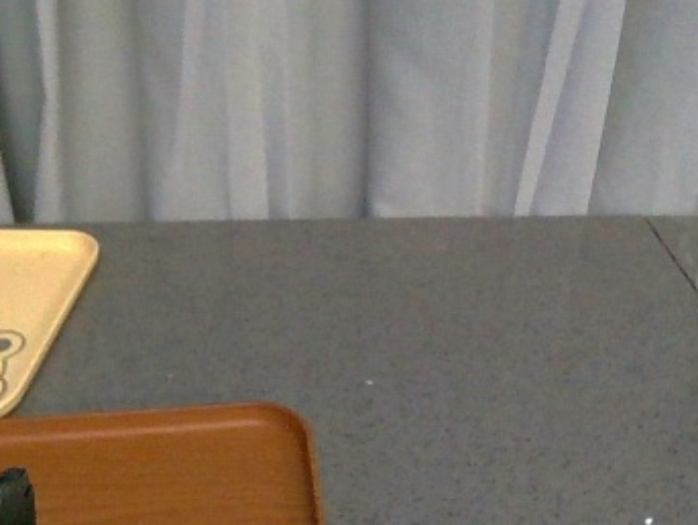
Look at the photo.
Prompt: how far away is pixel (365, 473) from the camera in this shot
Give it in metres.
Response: 0.435

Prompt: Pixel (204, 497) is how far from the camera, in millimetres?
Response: 414

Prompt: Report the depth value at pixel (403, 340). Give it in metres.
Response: 0.545

